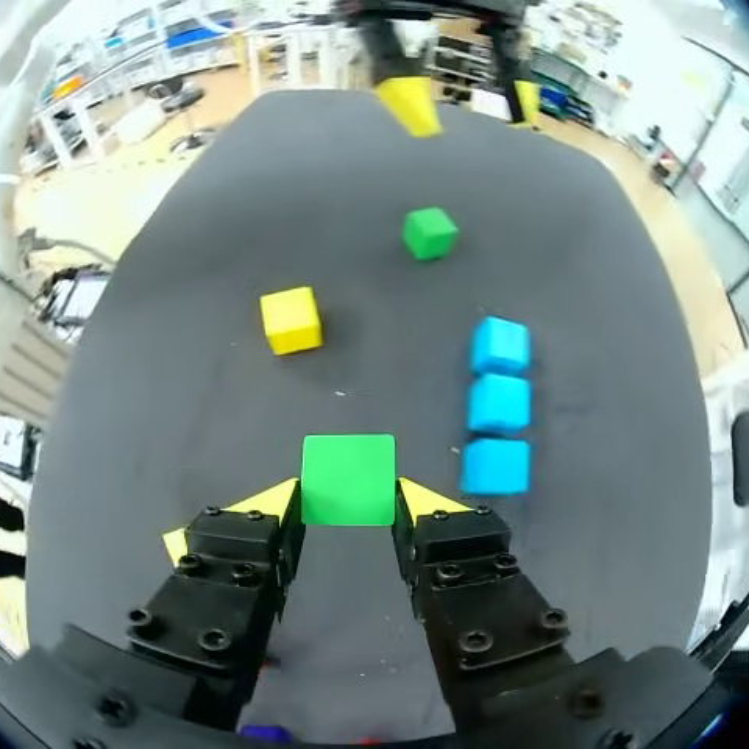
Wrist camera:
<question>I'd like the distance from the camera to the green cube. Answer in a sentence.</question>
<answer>The green cube lies at roughly 99 millimeters from the camera.</answer>
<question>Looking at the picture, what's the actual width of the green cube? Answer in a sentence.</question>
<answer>The green cube measures 30 millimeters across.</answer>
